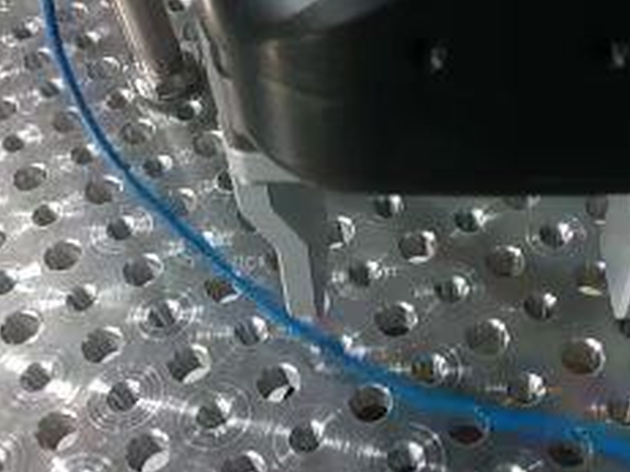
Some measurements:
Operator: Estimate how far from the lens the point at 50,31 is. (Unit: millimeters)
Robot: 249 millimeters.
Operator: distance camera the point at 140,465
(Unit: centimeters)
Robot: 16.8 centimeters, roughly.
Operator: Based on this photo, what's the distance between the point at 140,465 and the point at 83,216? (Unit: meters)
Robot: Best guess: 0.068 meters.
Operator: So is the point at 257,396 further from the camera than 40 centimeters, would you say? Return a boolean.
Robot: False
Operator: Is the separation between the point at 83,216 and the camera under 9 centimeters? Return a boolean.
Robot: False
